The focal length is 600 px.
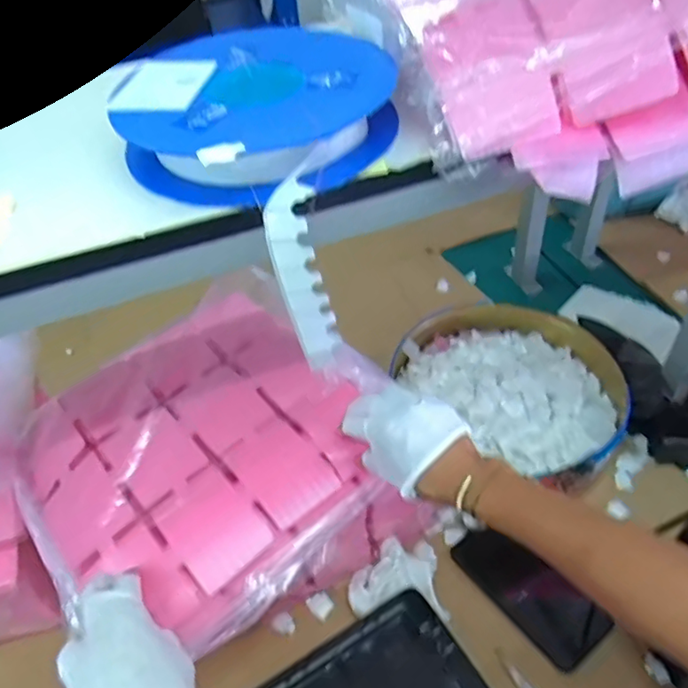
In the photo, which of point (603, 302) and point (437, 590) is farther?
point (603, 302)

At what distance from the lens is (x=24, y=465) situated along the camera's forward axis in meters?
0.628

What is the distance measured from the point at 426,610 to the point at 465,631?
0.065m

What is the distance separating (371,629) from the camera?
0.594 m

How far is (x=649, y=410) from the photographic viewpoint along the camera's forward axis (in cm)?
72.7

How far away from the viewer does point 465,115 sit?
0.391m

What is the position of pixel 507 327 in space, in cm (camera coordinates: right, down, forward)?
(24.3, -2.4, 88.8)

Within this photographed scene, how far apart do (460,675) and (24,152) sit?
22.77 inches

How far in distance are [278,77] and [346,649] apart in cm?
51.8

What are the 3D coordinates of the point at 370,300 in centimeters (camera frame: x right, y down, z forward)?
(4.7, -7.8, 106.5)

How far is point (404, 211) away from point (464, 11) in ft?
0.458

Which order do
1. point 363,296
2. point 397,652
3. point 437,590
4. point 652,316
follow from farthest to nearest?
point 363,296
point 652,316
point 437,590
point 397,652

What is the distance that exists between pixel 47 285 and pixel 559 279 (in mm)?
840

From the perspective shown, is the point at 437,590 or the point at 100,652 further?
the point at 437,590

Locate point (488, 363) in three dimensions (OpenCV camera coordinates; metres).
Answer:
(0.204, 0.028, 0.840)

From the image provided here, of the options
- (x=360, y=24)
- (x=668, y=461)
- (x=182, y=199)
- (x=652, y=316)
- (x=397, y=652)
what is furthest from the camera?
(x=652, y=316)

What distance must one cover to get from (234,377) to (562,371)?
454mm

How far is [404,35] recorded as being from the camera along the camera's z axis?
16.73 inches

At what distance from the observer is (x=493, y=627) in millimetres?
633

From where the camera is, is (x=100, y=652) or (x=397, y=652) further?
(x=397, y=652)

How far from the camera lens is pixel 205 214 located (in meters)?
0.391

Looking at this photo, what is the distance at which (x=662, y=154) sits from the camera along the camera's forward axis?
434mm

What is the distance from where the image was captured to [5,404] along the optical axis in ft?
2.091
